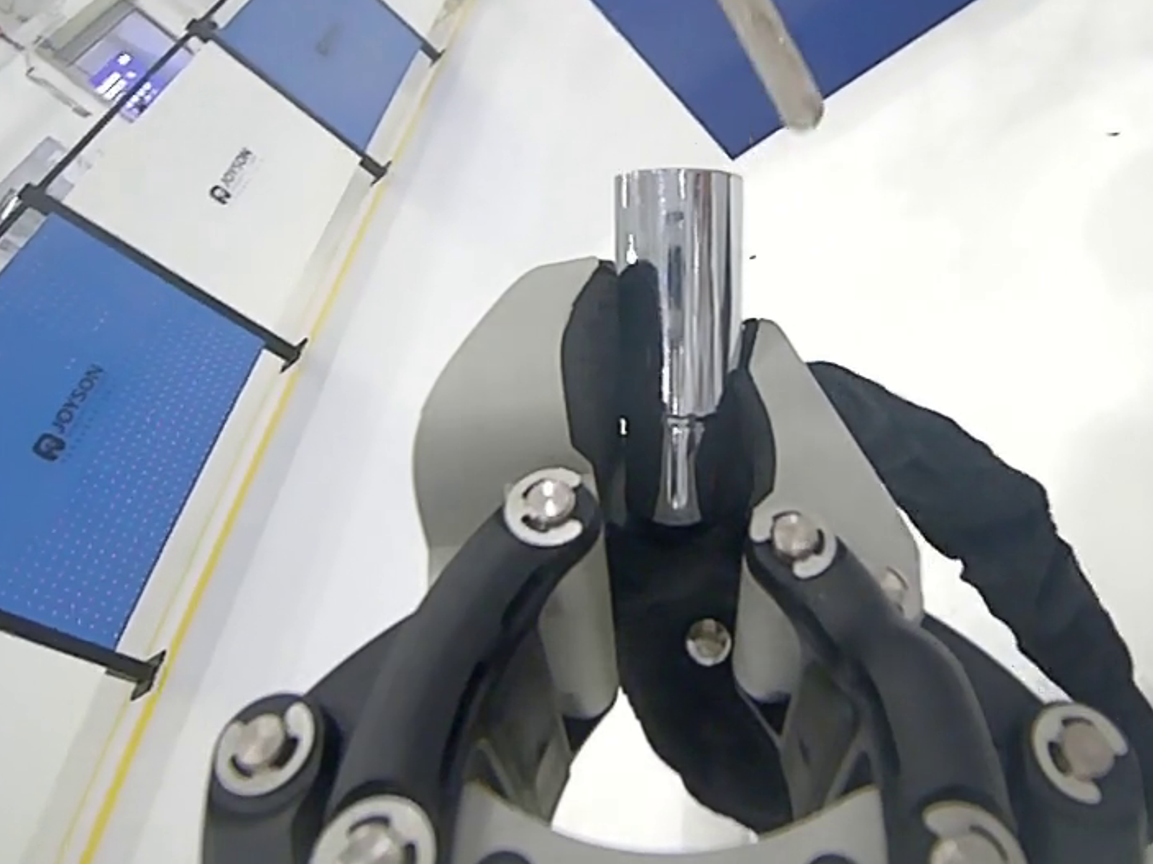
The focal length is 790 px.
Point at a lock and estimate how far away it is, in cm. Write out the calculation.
Location: (674, 281)
Edges: (677, 168), (677, 520)
Size in the image = 520 - 168 = 352 px
Real size ≈ 5.1 cm
Distance from the camera = focal length × real size / size in the image = 790 × 5.1 / 352 = 11.4 cm
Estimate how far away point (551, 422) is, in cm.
9.5
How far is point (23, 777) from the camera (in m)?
2.193
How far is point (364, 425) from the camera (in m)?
2.506
